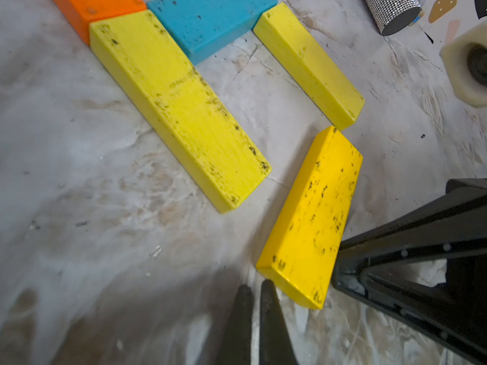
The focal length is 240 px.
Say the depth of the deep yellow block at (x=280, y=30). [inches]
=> 6.0in
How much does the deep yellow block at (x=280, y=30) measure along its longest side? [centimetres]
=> 8.8cm
